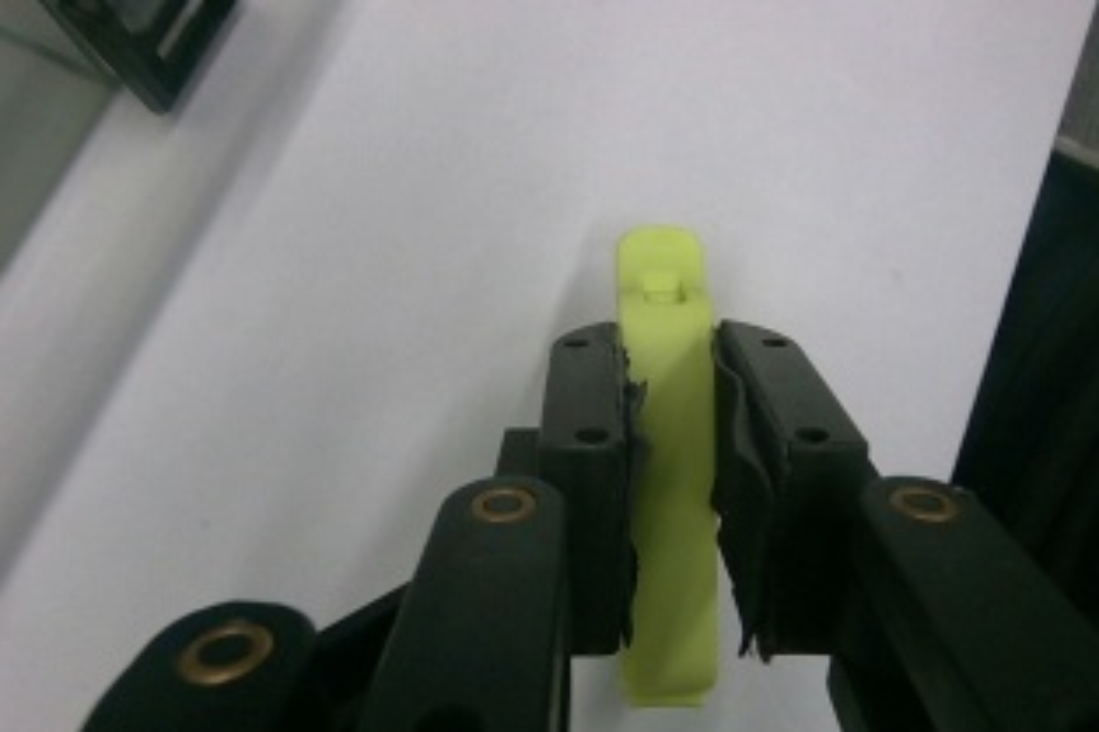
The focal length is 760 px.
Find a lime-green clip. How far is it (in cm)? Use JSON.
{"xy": [663, 309], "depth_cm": 10.2}
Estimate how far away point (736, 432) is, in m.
0.092
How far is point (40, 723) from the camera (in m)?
0.107
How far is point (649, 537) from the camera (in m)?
0.098
